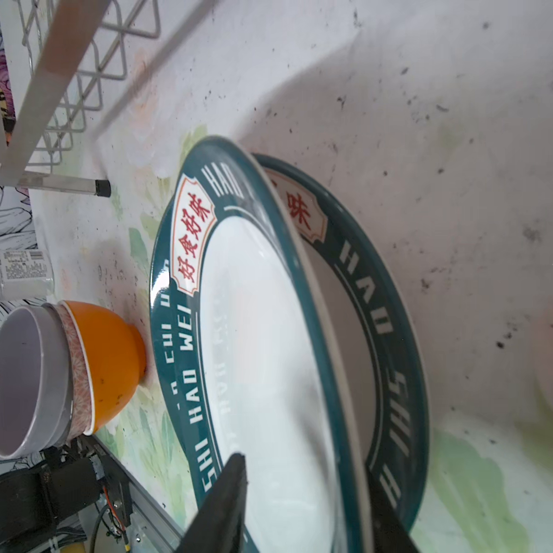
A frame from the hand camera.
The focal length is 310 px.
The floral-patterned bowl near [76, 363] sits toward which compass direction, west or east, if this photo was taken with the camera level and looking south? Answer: East
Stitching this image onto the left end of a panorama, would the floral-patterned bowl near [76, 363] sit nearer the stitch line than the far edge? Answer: No
